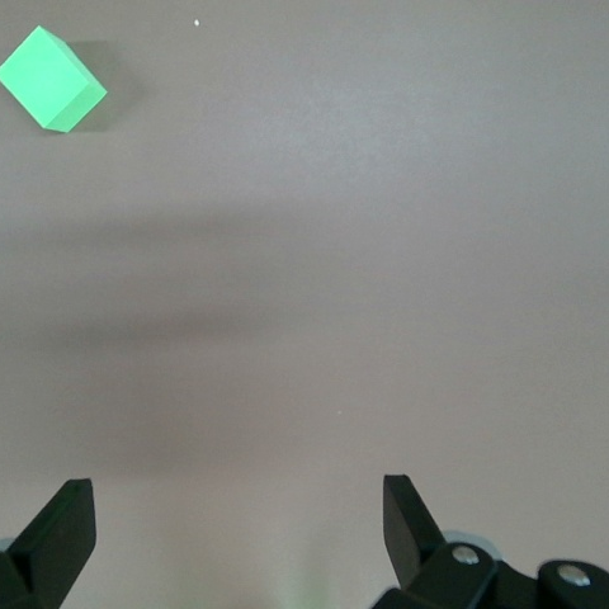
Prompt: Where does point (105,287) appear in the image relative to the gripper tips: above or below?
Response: above

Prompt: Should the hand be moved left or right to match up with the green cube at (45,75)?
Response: left

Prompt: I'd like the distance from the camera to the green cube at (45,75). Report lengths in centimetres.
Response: ~43.8 cm

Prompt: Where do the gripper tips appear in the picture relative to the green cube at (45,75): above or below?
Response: below

